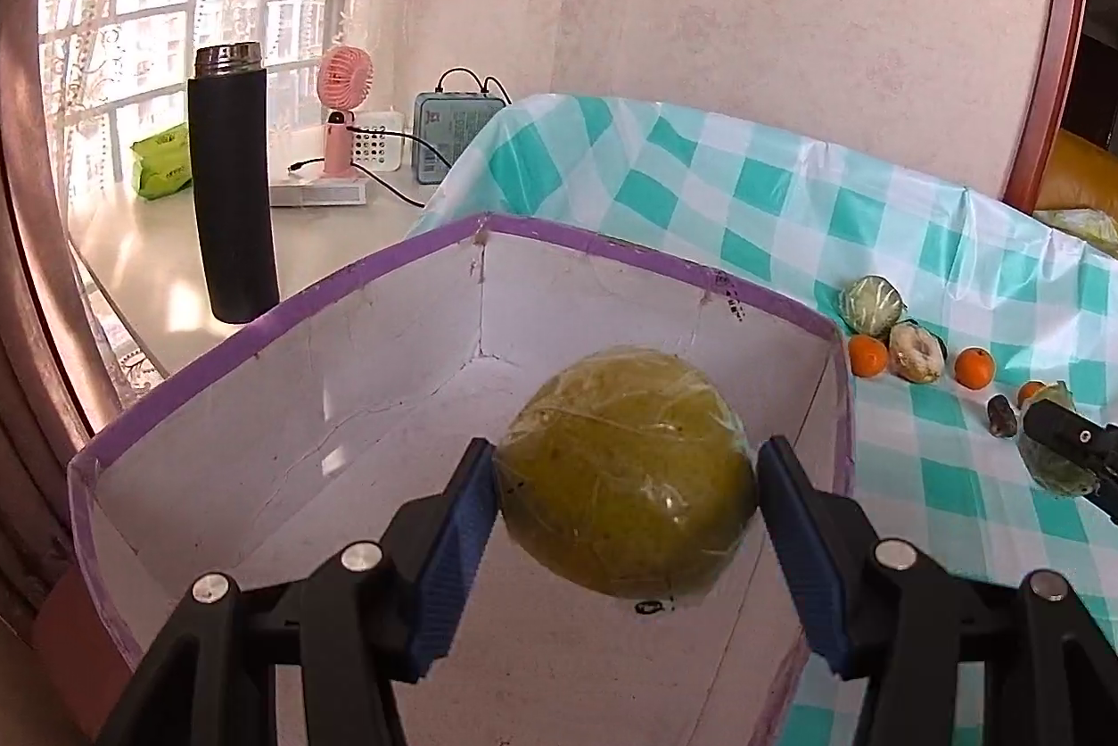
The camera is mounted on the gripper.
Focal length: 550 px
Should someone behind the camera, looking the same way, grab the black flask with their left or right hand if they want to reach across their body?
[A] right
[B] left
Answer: A
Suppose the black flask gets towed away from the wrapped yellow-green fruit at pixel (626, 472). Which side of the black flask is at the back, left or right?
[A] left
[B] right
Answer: B
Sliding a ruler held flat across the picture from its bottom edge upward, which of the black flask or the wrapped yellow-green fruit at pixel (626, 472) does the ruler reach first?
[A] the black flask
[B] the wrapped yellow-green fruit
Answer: B
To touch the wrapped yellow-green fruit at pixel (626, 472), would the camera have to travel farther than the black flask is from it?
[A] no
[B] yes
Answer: A
